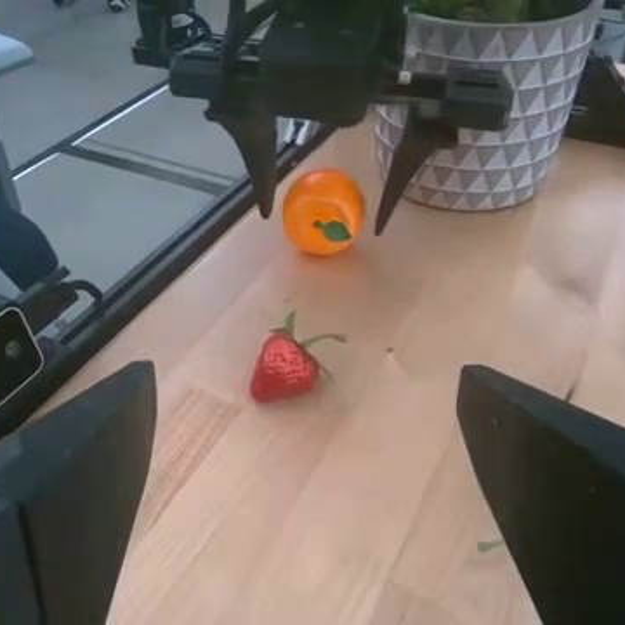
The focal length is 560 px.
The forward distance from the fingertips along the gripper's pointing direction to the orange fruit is 10 in.
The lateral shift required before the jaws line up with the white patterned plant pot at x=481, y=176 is 6 in right.
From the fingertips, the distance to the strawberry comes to 6 in.
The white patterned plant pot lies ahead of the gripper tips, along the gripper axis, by 11 in.
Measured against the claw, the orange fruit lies right.
